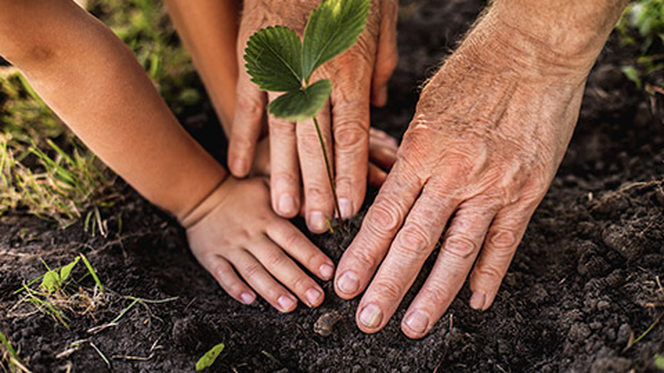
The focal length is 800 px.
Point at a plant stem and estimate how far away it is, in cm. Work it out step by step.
Pixel: (329, 171)
Edges: (314, 116), (342, 227)
Size in pixels = √((342 − 314)² + (227 − 116)²) = 114 px
Physical size ≈ 7.5 cm
Distance = focal length × physical size ÷ size in pixels = 800 × 7.5 ÷ 114 = 52.6 cm
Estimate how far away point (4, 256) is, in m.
0.578
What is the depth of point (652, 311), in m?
0.496
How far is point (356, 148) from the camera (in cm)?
58.5
